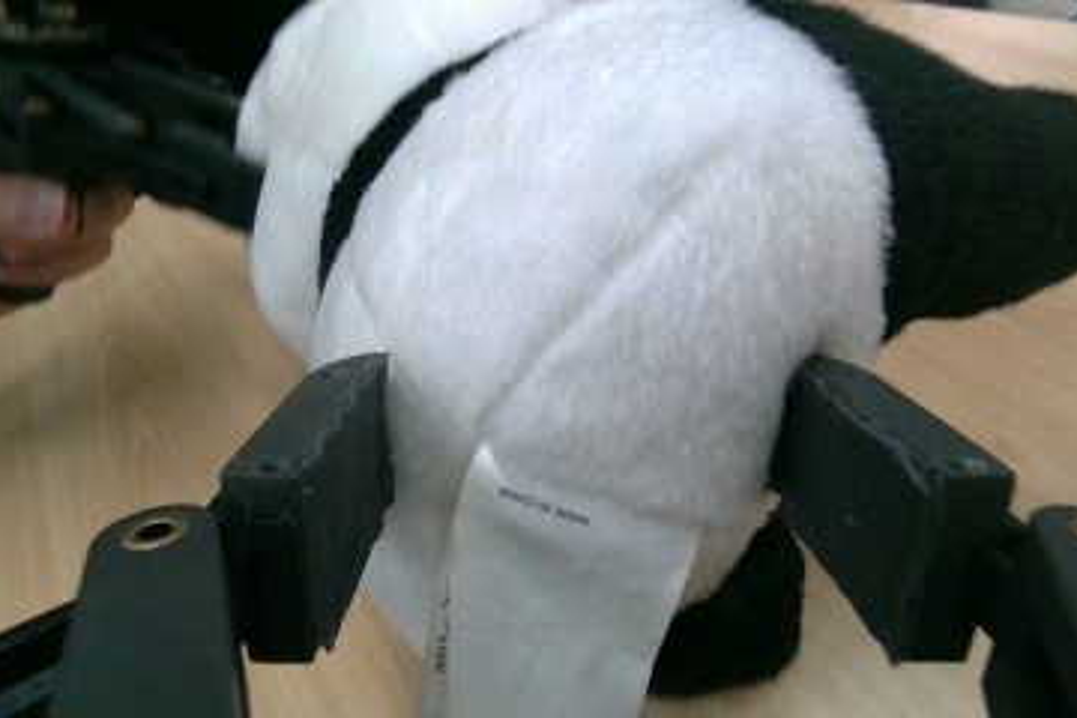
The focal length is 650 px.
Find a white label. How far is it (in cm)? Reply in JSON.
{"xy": [554, 584], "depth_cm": 10.7}
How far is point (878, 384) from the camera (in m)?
0.083
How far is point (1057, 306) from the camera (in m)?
0.215
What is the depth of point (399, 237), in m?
0.120
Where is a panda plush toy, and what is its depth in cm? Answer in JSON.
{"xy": [614, 270], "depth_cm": 10.1}
